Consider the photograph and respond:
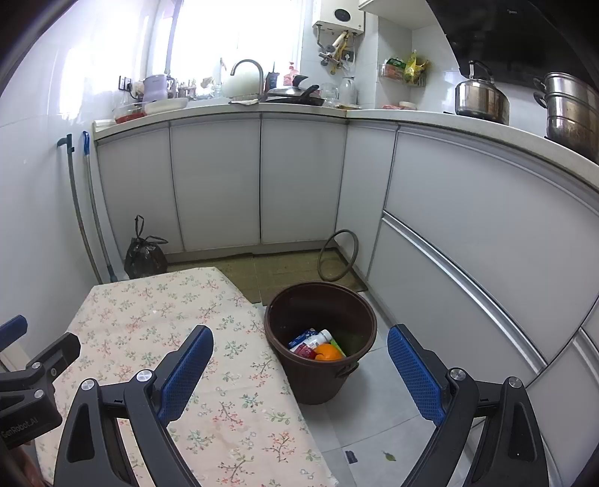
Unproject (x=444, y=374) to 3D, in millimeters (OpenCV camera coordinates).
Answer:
(56, 43, 70)

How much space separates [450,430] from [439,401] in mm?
16

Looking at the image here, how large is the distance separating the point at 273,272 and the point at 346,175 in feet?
1.933

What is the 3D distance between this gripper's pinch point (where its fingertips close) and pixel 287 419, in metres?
0.309

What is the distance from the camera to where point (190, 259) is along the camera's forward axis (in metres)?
1.108

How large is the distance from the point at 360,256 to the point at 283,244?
1.377 ft

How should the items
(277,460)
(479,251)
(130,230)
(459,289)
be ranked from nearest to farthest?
(277,460) → (479,251) → (459,289) → (130,230)

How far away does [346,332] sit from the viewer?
2.094 ft

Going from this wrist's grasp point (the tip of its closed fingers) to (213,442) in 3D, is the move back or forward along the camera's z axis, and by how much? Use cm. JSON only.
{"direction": "forward", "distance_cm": 14.9}

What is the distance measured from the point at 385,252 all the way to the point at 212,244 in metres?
0.811

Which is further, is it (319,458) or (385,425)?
(385,425)

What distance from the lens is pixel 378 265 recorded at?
867mm

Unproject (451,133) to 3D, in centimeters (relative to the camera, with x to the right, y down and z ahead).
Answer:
(38.1, -32.8, 42.5)

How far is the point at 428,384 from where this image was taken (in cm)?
7.0

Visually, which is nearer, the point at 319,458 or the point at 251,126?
the point at 319,458

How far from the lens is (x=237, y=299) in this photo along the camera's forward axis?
1.903 ft

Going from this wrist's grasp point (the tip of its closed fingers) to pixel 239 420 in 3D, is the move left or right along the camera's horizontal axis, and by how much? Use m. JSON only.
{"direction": "left", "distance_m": 0.108}

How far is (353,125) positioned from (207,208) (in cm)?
77.0

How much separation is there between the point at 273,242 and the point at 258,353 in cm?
80.2

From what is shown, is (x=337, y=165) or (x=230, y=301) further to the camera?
(x=337, y=165)

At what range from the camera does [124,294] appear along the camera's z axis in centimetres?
53.3

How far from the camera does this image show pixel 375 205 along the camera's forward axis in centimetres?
84.2

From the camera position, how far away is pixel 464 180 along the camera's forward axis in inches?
16.83

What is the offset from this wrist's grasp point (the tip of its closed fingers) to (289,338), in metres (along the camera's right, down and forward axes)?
(-0.035, 0.186, 0.536)

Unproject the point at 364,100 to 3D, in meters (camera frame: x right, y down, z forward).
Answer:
(0.403, -1.044, 1.179)

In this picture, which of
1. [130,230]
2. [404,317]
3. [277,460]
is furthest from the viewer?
[130,230]

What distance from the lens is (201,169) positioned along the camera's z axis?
88.5 cm
